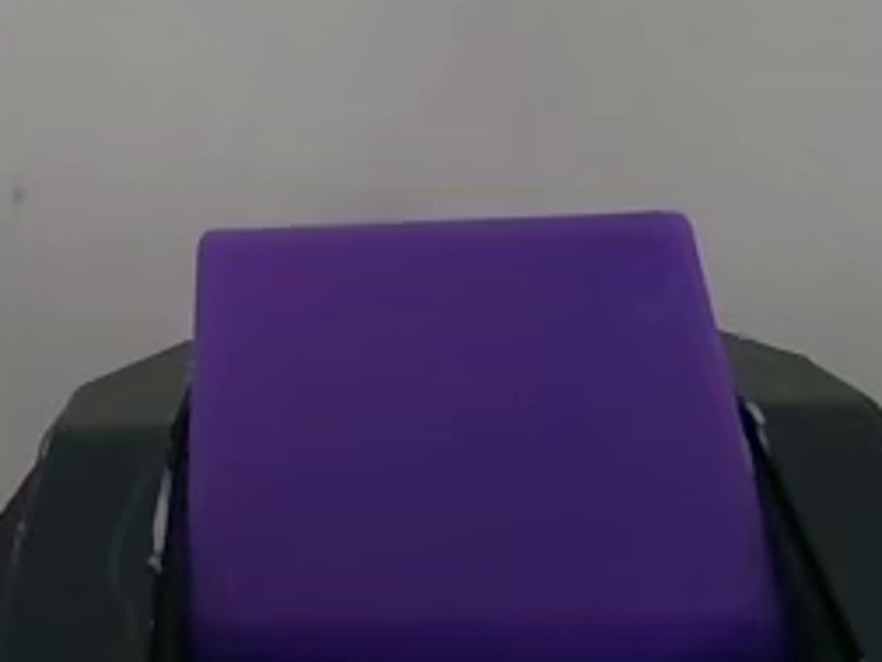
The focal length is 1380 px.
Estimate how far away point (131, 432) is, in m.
0.073
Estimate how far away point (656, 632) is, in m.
0.064
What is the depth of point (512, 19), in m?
0.116
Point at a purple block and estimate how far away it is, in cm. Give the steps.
Position in the image: (456, 492)
Opposite edges: (188, 547), (765, 527)
Size in the image = √((765 - 188)² + (547 - 527)²) = 577 px
Physical size ≈ 2.8 cm
Depth = focal length · physical size / size in the image = 1380 · 2.8 / 577 = 6.7 cm
